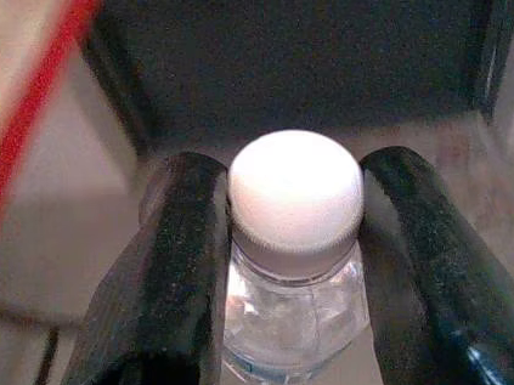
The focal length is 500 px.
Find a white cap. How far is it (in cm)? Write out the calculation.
Location: (295, 180)
Endpoints: (295, 130), (295, 279)
Size in the image = 279 - 130 = 149 px
Physical size ≈ 2.8 cm
Distance from the camera = focal length * physical size / size in the image = 500 * 2.8 / 149 = 9.4 cm
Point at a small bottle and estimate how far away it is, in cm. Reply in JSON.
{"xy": [295, 282], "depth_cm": 9.4}
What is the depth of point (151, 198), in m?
0.081
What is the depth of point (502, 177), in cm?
99.8
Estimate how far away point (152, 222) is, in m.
0.071
